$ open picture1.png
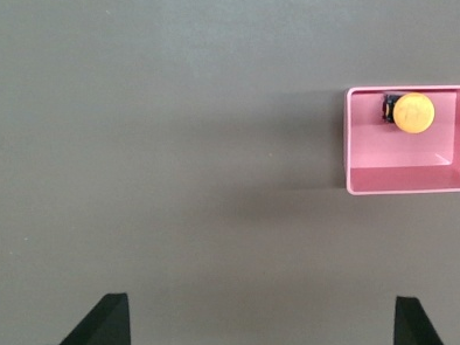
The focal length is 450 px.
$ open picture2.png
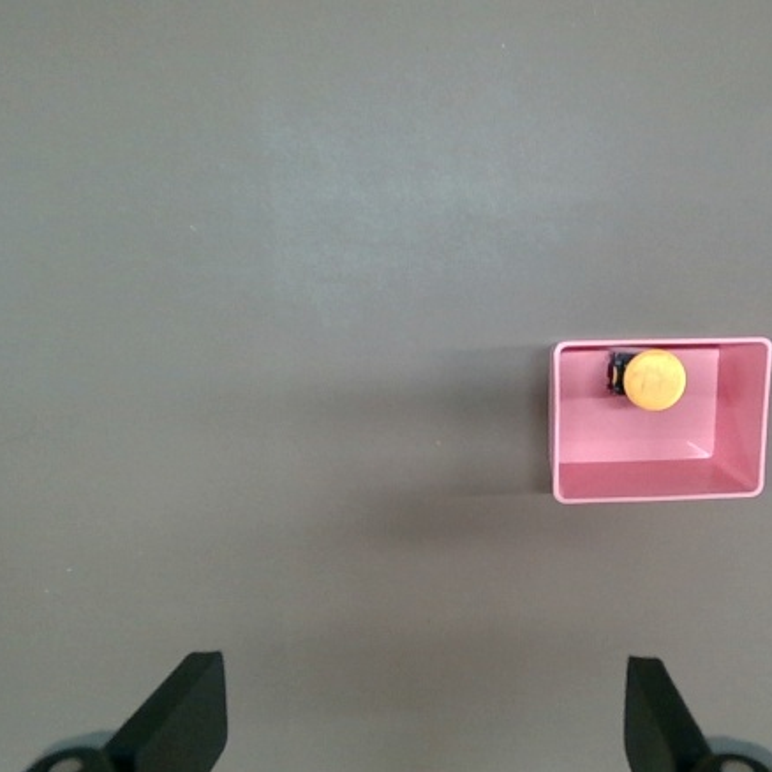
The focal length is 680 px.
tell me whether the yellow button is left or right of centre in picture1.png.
Right
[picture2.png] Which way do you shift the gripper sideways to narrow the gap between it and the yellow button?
Right
